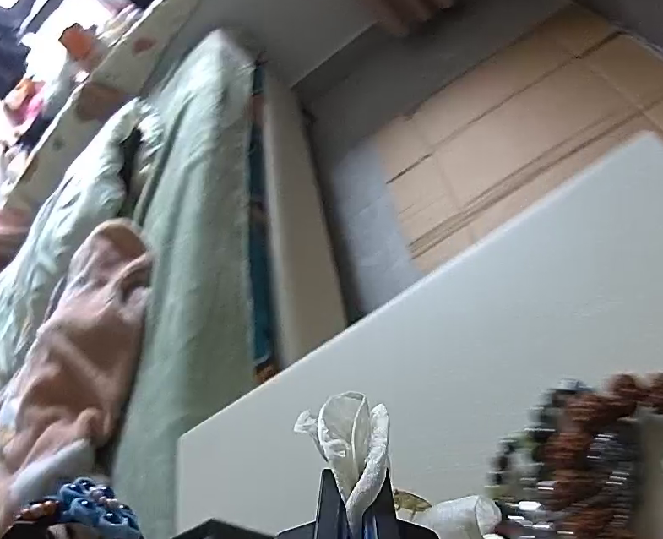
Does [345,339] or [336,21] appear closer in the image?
[345,339]

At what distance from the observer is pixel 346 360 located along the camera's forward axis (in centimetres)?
35.2

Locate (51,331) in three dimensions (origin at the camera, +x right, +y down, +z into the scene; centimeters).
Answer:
(-36.1, 6.8, 60.1)

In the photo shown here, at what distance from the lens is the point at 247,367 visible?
597 mm

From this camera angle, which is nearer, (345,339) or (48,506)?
(48,506)

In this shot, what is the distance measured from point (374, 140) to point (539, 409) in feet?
4.059

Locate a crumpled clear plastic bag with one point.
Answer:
[351,447]

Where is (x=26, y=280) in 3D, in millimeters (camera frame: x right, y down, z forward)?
(-652, 0, 981)

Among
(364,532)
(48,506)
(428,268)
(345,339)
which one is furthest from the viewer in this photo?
(428,268)

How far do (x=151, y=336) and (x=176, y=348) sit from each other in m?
0.066

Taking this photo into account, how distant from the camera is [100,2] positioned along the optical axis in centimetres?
208.0

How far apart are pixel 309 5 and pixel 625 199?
1575mm

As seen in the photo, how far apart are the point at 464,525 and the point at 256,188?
92.4 centimetres

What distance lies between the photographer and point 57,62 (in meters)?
2.219

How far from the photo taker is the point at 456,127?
1191 mm

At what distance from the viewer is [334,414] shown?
0.125m

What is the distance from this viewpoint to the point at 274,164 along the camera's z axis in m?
1.103

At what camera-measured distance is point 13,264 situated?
1196 mm
